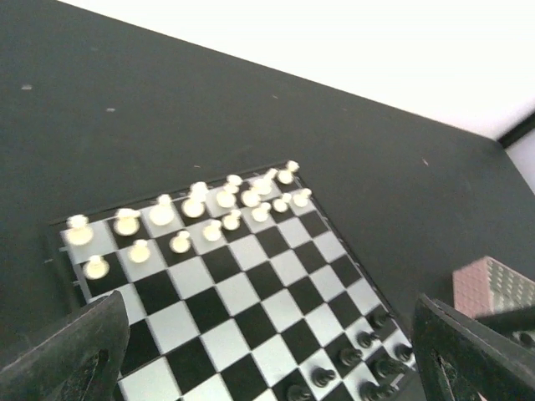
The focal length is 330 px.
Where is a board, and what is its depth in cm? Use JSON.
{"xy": [235, 317], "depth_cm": 28.4}
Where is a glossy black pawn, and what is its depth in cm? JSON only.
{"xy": [349, 355], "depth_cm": 29.5}
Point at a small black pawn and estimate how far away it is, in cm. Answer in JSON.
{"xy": [322, 376], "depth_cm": 27.3}
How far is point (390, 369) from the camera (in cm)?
29.9
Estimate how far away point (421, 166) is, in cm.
57.7
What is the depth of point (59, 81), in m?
0.38
